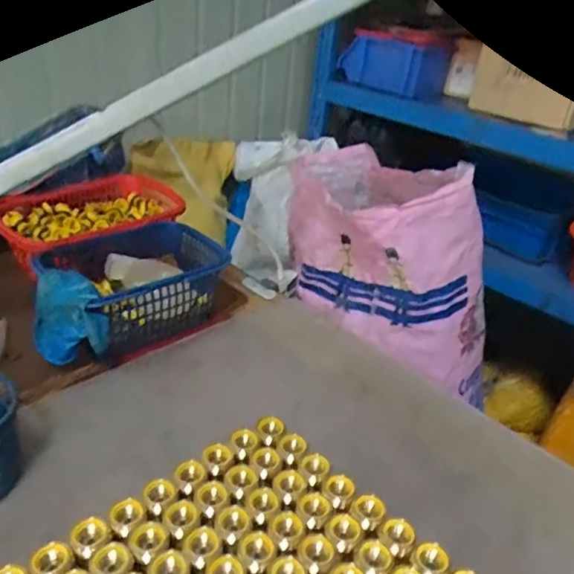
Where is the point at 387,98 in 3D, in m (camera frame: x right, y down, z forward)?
(0.234, -0.442, 1.292)

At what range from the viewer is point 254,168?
46.47 inches

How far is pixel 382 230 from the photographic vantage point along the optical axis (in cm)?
73.4

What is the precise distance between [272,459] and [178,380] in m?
0.231

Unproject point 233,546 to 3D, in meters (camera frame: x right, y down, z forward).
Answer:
(-0.044, 0.214, 0.455)

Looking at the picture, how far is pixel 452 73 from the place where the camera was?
1279 mm

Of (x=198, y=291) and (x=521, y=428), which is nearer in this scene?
(x=198, y=291)

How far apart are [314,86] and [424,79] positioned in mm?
298

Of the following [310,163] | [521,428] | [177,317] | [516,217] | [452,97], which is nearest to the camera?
[177,317]

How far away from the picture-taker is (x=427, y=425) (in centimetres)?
66.7

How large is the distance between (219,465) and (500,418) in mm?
1221

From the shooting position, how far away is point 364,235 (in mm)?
752

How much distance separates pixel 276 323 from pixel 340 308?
10.7cm

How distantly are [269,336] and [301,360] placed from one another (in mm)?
64

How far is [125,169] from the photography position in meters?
1.056

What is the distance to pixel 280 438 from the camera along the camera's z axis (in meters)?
0.550

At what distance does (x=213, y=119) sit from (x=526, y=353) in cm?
104.4

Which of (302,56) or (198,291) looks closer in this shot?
(198,291)

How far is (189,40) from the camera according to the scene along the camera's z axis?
123.5cm

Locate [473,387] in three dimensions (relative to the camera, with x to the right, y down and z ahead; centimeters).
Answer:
(30.0, 16.2, 88.9)

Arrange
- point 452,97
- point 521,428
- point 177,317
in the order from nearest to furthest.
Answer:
point 177,317, point 452,97, point 521,428

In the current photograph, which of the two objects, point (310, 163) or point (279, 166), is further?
point (279, 166)

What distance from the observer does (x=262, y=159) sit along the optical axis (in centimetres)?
117.8
